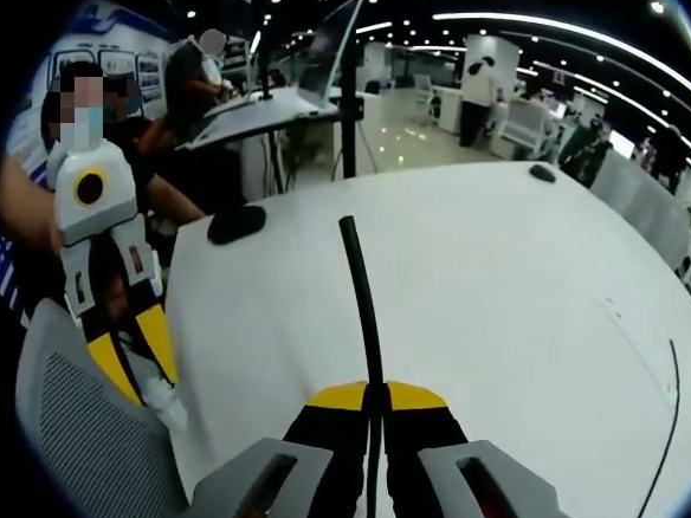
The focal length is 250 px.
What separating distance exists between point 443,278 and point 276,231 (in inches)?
9.76

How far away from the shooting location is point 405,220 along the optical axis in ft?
1.256

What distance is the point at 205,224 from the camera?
398 millimetres

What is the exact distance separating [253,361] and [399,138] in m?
3.601

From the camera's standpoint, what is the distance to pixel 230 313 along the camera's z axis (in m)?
0.262

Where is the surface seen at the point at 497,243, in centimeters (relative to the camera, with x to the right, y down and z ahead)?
(23.7, -2.6, 34.1)

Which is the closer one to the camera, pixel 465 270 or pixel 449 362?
pixel 449 362

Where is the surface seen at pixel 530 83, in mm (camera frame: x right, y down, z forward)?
(2143, -2144, 1806)

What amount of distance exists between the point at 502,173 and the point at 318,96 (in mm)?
507

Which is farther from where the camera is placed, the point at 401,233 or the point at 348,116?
the point at 348,116

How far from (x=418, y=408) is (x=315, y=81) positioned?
1.796 feet

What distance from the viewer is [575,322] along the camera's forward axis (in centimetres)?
22.2

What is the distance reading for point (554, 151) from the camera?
6.331 ft

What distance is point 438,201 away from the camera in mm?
428

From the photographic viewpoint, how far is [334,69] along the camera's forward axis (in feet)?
1.085

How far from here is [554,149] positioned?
194.7 centimetres

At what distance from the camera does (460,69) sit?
375.4 cm

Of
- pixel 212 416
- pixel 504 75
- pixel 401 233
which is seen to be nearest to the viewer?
pixel 212 416

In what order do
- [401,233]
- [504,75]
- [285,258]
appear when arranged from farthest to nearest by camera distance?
1. [504,75]
2. [401,233]
3. [285,258]

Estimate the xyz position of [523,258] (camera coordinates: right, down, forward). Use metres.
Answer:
(0.272, -0.002, 0.316)

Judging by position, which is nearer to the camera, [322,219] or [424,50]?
[322,219]

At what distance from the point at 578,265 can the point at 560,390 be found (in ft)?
0.851

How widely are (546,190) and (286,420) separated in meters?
0.750
